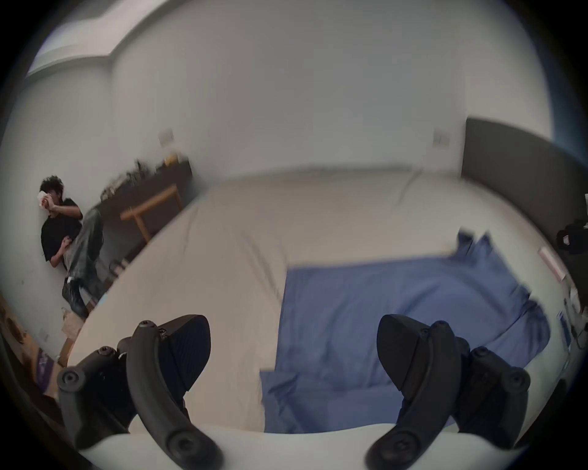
### Pick the nearer of point (339, 293) and point (261, 147). Return JSON.
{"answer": "point (339, 293)"}

### Give me the range from the camera to point (322, 363). (in inches) Return JSON.
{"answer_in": 9.1}

### Range to point (331, 115)? (in inches) Return JSON.
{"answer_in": 37.2}

### point (442, 286) or point (271, 367) nearer to camera
Return JSON.
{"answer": "point (271, 367)"}

### Find the depth of point (253, 282). (in inches) Return JSON.
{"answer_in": 15.5}

